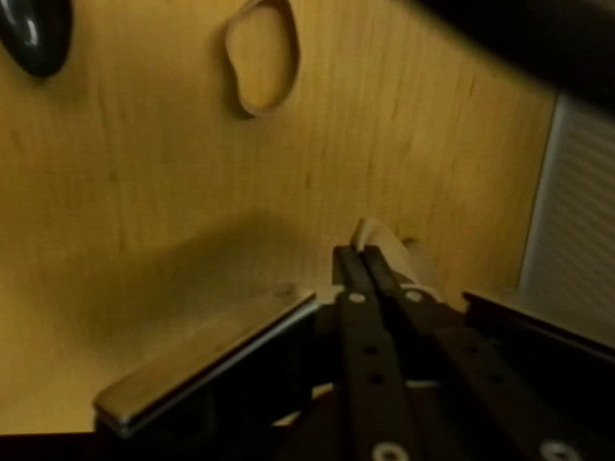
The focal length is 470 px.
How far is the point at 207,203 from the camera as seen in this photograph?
238mm

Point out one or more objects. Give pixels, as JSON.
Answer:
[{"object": "band", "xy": [392, 253]}]

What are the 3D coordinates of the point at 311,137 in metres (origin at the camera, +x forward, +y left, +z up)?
(0.227, -0.002, 0.045)

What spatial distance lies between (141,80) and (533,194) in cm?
20.0

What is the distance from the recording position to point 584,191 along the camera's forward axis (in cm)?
20.6

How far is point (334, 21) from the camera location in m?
0.205

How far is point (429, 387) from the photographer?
95 mm

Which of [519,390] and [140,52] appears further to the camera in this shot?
[140,52]

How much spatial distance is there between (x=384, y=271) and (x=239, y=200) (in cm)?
11.1

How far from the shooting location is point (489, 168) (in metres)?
0.240

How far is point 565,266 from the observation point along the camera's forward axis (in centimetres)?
21.9

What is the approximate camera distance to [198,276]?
25.6cm

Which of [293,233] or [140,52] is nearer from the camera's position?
[140,52]

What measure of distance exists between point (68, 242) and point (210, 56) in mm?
123

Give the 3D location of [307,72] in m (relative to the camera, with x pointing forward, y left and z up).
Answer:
(0.213, 0.000, 0.072)

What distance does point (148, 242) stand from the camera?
245mm

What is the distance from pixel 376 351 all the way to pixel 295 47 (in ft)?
0.506
